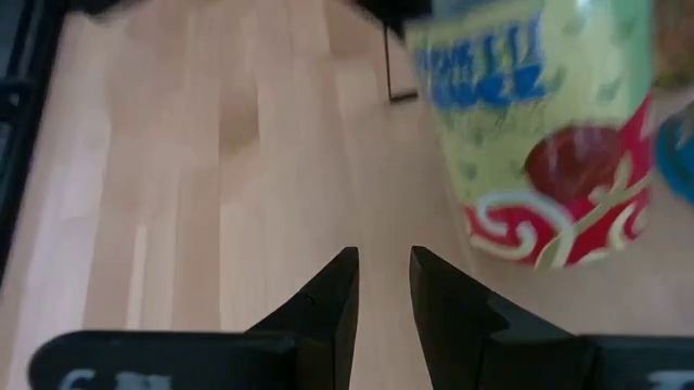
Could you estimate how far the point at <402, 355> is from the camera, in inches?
11.7 in
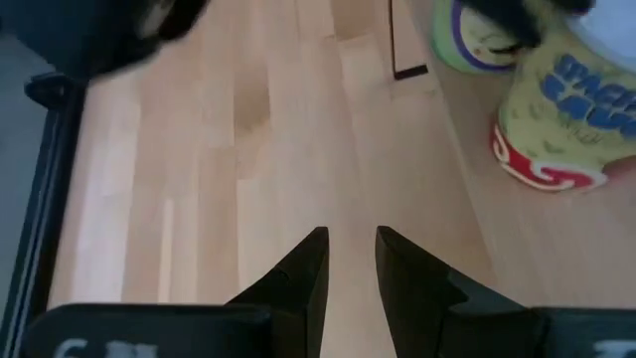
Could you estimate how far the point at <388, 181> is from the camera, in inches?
13.0 in
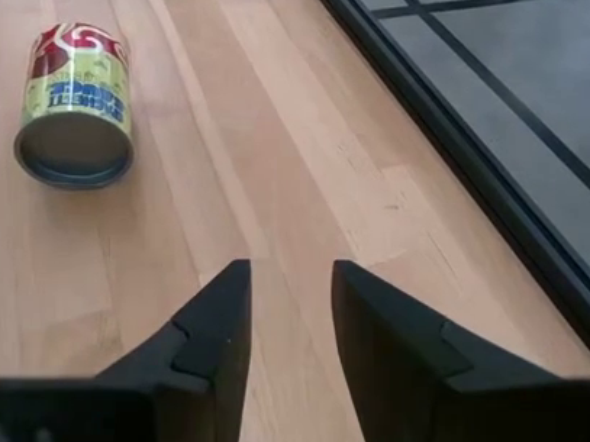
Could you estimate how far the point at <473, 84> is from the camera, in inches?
74.3 in
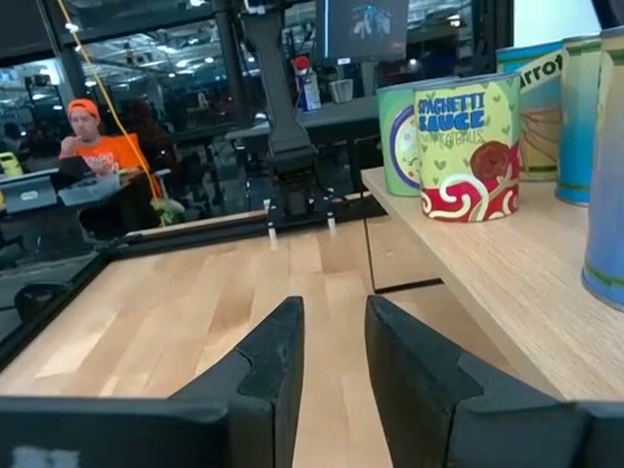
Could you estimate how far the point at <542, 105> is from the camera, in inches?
12.4 in
